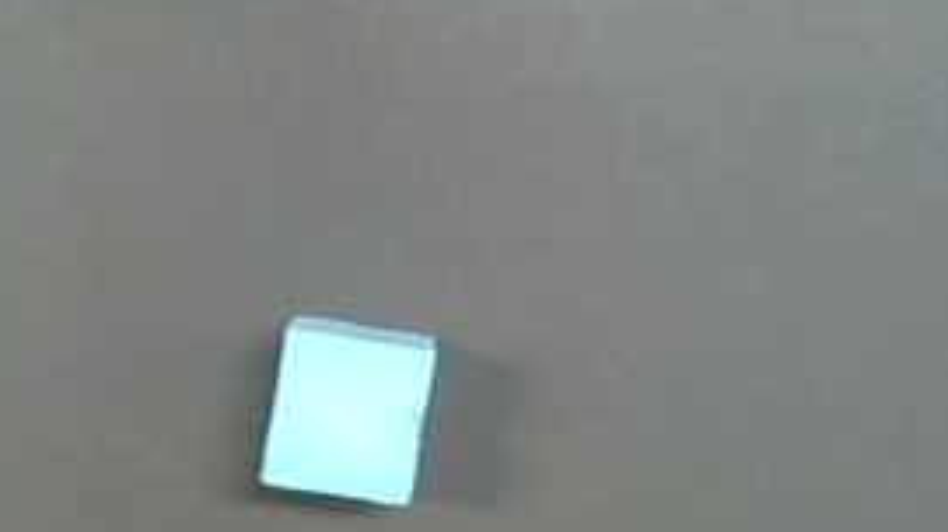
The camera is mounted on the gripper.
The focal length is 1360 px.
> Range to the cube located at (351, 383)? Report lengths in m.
0.549 metres
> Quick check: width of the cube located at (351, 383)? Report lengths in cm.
5.9 centimetres
